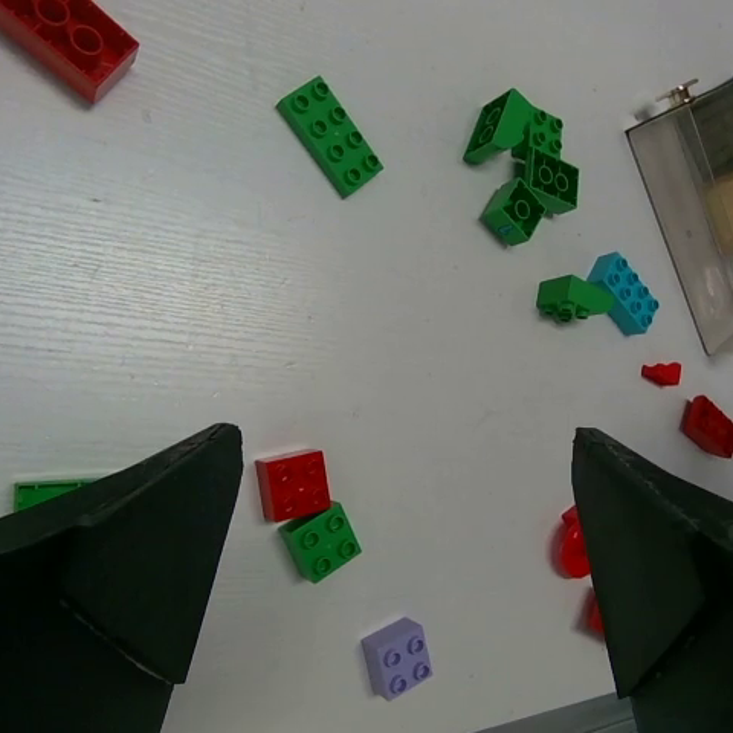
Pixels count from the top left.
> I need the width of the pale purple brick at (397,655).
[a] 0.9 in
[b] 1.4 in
b
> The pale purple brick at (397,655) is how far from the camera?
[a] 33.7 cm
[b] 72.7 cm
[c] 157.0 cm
a
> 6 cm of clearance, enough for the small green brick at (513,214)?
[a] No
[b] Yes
b
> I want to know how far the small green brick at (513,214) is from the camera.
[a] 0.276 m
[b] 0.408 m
b
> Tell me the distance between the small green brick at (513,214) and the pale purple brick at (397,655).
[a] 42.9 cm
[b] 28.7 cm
b
